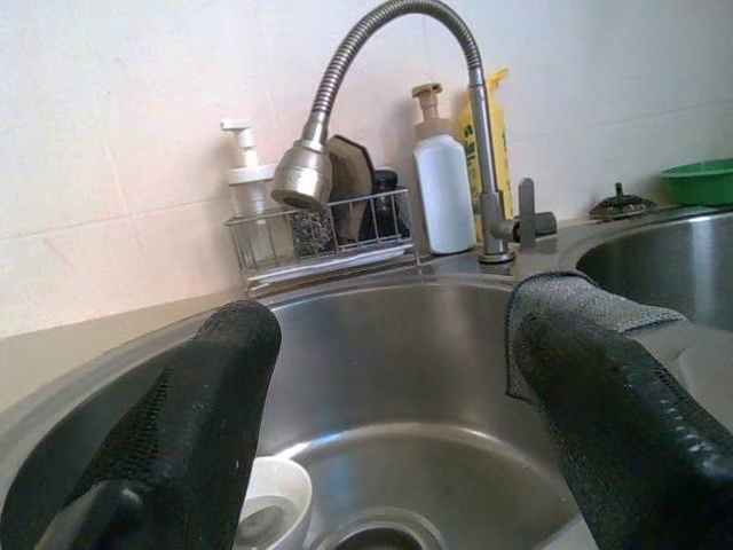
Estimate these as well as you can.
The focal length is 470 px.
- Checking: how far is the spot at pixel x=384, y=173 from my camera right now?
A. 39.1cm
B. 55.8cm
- B.
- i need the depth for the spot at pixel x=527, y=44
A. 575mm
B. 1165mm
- A.
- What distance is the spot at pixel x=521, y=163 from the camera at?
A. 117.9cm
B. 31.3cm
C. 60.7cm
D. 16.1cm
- C.
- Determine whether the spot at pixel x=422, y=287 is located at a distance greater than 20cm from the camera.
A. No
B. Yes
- B.
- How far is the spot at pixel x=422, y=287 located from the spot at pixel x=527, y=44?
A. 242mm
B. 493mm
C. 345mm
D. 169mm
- C.
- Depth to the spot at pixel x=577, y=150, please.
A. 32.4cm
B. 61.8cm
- B.
